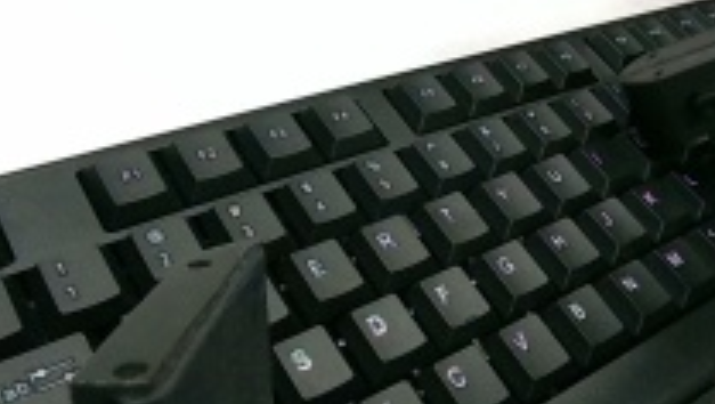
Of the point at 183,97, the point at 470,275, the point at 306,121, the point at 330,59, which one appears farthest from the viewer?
the point at 330,59

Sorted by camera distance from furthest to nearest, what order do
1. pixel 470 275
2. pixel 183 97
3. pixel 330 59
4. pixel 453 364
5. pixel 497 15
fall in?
pixel 497 15 > pixel 330 59 > pixel 183 97 > pixel 470 275 > pixel 453 364

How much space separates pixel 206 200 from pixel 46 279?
40mm

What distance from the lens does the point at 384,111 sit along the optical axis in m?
0.212

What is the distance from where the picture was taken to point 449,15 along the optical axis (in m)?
0.285

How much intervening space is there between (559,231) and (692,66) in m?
0.058

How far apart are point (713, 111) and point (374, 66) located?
0.111 metres

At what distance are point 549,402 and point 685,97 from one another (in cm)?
9.6

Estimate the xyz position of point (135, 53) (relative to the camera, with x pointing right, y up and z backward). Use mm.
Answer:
(-67, 45, -239)

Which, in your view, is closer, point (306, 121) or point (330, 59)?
point (306, 121)

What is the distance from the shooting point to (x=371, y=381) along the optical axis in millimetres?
158

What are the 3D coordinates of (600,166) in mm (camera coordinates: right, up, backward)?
(71, 11, -210)

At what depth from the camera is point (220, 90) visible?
23.5cm

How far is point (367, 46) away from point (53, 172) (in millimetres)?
123

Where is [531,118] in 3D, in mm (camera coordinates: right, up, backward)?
(52, 25, -217)

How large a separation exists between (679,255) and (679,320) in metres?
0.020

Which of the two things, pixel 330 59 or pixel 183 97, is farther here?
pixel 330 59

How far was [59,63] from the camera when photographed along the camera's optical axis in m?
0.229

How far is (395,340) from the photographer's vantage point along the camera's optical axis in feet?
0.528

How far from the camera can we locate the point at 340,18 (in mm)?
270

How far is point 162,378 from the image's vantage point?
71mm

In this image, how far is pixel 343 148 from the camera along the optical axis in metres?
0.197

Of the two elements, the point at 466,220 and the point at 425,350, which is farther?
the point at 466,220
